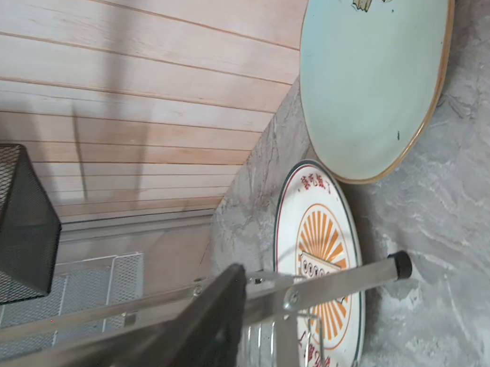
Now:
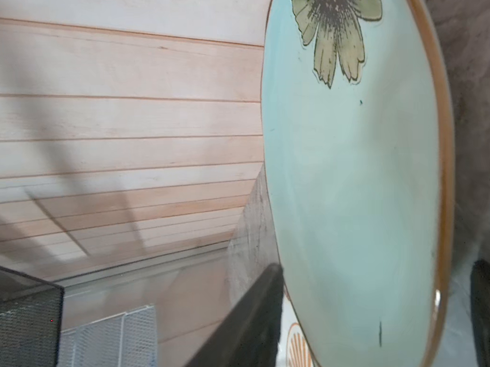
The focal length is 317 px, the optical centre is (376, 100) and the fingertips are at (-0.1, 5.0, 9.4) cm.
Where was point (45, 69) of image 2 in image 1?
out of view
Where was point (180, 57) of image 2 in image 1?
out of view
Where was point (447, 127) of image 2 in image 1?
[451, 3]
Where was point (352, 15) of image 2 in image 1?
out of view
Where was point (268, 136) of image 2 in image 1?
[304, 59]
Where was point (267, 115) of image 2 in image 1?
[305, 43]
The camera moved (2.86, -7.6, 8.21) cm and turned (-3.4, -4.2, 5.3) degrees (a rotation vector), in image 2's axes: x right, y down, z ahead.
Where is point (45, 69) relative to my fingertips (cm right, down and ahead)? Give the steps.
In image 1: out of view, so can't triangulate
Depth by eye: about 21.2 cm
Right of the camera = (x - centre x) * depth / focal length = (45 - 376) * 21.2 / 317 = -22.1 cm
Down from the camera = (y - centre y) * depth / focal length = (69 - 100) * 21.2 / 317 = -2.1 cm
From the fingertips = (right, down, depth) - fingertips = (-22.1, -2.1, 21.2) - (-0.1, 5.0, 9.4) = (-22.0, -7.1, 11.8) cm
If I closed now, would that point be between the fingertips? no
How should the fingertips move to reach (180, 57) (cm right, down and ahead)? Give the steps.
In image 1: out of view, so can't triangulate
Depth by eye: about 23.1 cm
Right of the camera: about -14.2 cm
Down from the camera: about -2.9 cm
From the fingertips = (right, down, depth) - fingertips = (-14.2, -2.9, 23.1) - (-0.1, 5.0, 9.4) = (-14.1, -7.9, 13.7) cm
If I closed now, would that point be between the fingertips? no
